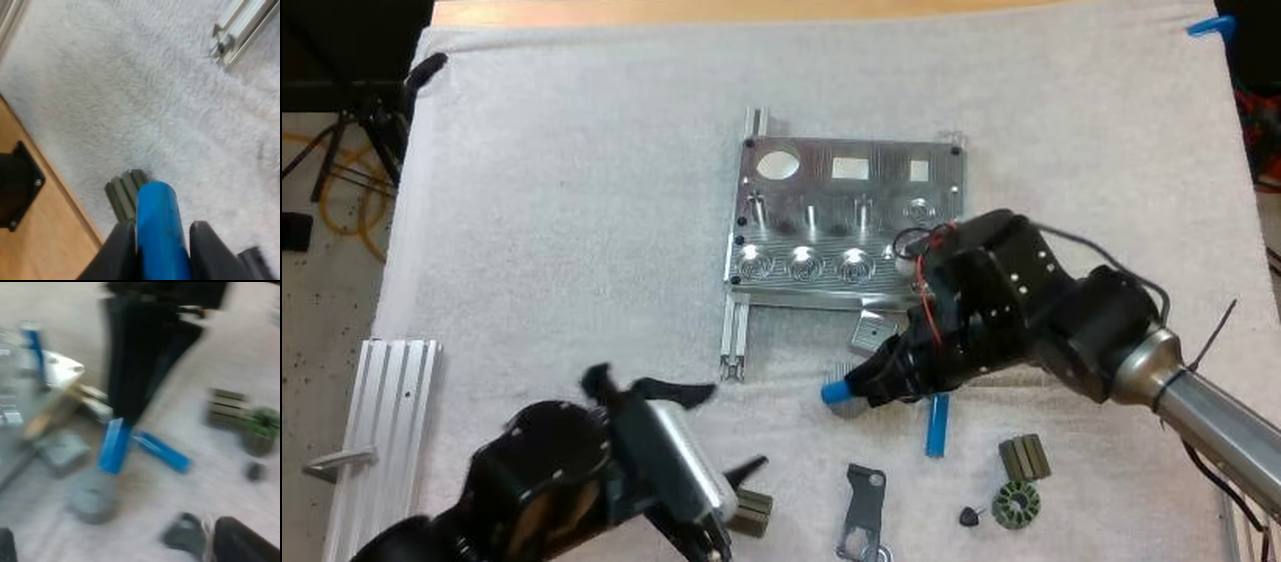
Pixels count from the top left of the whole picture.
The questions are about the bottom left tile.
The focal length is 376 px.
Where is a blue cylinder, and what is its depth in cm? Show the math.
Pixel: (114, 445)
Edges: (103, 442), (126, 448)
Span in the image = √((126 − 103)² + (448 − 442)²) = 24 px
Real span ≈ 1.6 cm
Depth = focal length × real span ÷ span in the image = 376 × 1.6 ÷ 24 = 25.1 cm
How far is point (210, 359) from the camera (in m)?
0.496
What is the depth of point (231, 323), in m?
0.530
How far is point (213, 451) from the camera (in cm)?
42.0
